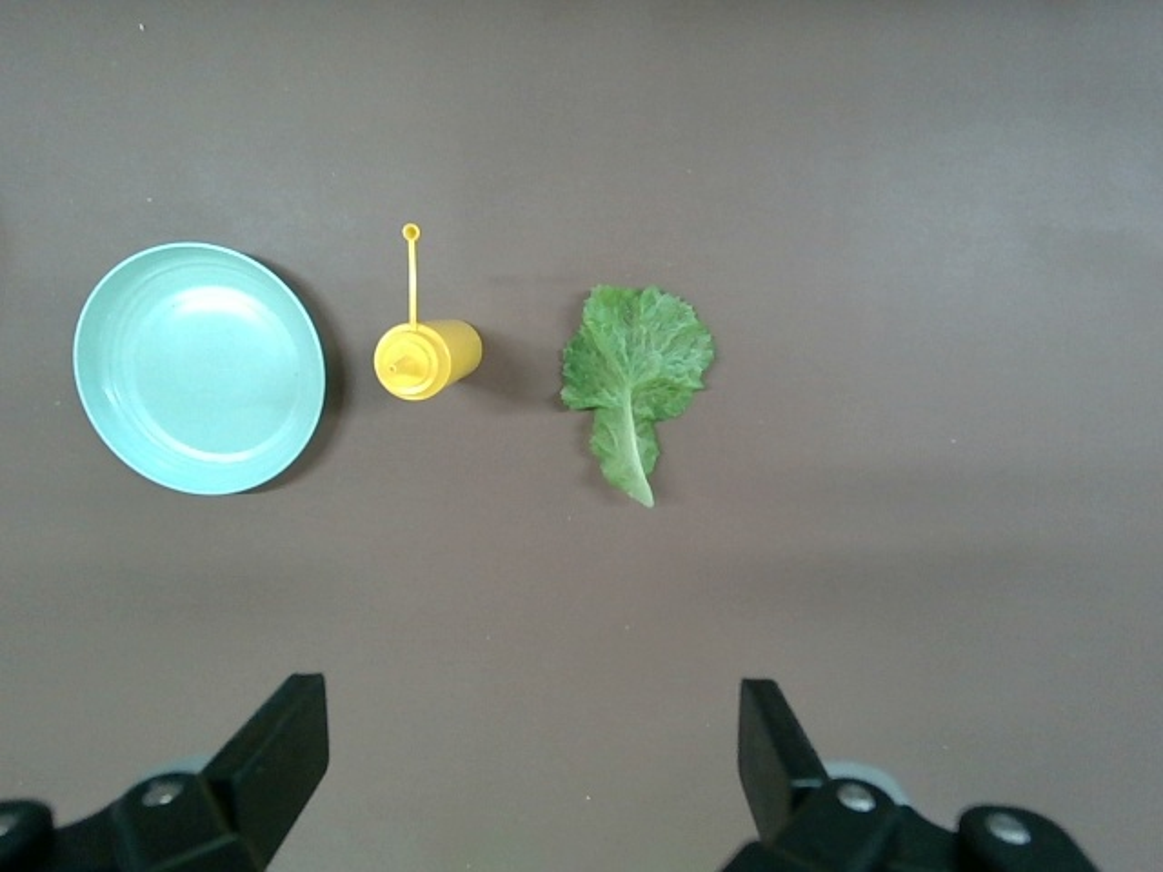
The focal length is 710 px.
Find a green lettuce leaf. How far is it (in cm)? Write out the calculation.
Pixel: (640, 353)
Opposite edges: (596, 456), (665, 292)
Size in pixels = √((665 - 596)² + (456 - 292)²) = 178 px
Physical size ≈ 14.1 cm
Distance from the camera = focal length · physical size / size in pixels = 710 · 14.1 / 178 = 56.2 cm
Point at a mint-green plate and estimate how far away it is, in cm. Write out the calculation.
Pixel: (200, 373)
Opposite edges: (75, 368), (324, 368)
Size in pixels = 324 - 75 = 249 px
Physical size ≈ 19.7 cm
Distance from the camera = focal length · physical size / size in pixels = 710 · 19.7 / 249 = 56.2 cm
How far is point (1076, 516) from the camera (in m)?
0.590
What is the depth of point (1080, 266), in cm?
55.5
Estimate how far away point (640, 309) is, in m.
0.551
